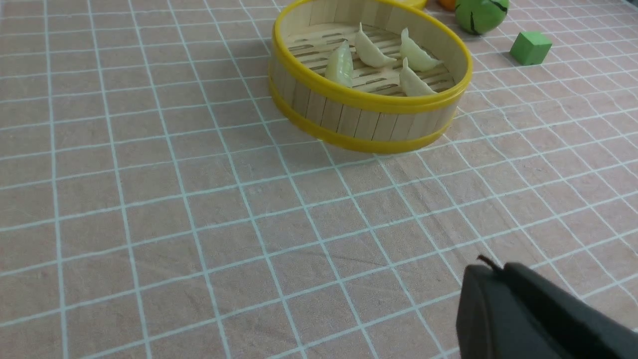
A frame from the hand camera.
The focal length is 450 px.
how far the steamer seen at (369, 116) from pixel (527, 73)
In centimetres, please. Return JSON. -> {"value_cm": 34.5}
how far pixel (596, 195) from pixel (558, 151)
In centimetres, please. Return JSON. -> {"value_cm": 7.2}
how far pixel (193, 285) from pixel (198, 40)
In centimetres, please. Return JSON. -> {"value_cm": 35.7}
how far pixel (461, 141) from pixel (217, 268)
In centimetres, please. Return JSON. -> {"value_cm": 32.8}
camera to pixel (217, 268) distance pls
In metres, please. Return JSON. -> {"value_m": 0.352}
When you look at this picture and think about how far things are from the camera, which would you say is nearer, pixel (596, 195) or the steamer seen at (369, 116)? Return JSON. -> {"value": "steamer seen at (369, 116)"}
